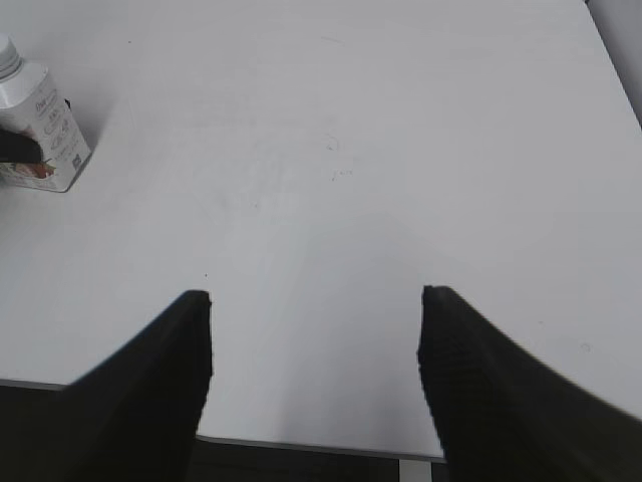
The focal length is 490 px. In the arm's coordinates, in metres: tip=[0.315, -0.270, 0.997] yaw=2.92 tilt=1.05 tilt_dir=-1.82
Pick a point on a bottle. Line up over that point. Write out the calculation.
Bottle: at (40, 125)
Spot straight below the gripper: (296, 479)
Gap right in the picture ~ -0.196 m
Gap up in the picture ~ 0.233 m
Picture right, in the arm's axes = (cos(yaw), sin(yaw)) = (cos(2.92), sin(2.92)) = (-0.976, 0.220)
Picture up, in the arm's axes = (-sin(yaw), cos(yaw)) = (-0.220, -0.976)
Move = gap right * picture right + gap up * picture up = -0.196 * (-0.976, 0.220) + 0.233 * (-0.220, -0.976) = (0.140, -0.271) m
Target = tip + move = (0.315, -0.270) + (0.140, -0.271) = (0.455, -0.541) m
Distance to move = sqrt(0.140**2 + (-0.271)**2) = 0.305 m
Lined up to begin with (within 0.02 m)? 0.305 >= 0.02, so no
